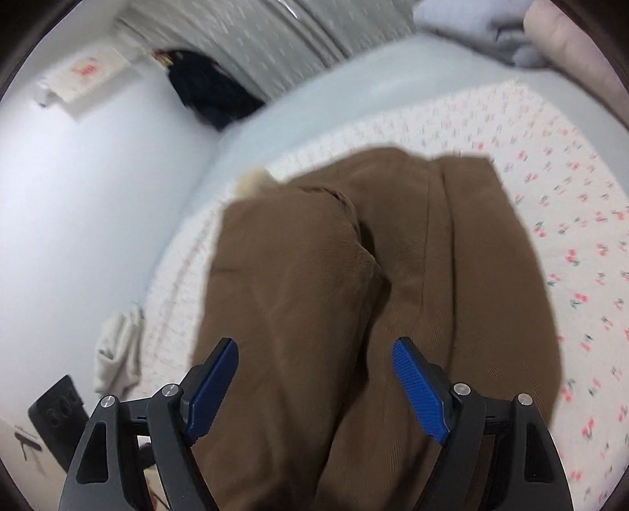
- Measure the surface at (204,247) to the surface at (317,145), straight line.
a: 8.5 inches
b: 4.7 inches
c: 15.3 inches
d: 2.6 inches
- c
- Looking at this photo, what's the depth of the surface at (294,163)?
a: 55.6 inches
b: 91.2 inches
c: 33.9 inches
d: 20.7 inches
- d
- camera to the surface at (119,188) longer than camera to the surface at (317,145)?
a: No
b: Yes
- b
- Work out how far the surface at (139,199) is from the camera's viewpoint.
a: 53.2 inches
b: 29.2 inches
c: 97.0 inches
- a
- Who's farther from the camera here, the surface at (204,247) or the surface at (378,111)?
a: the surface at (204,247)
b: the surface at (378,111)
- a
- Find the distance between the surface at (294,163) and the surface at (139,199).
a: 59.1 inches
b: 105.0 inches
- a
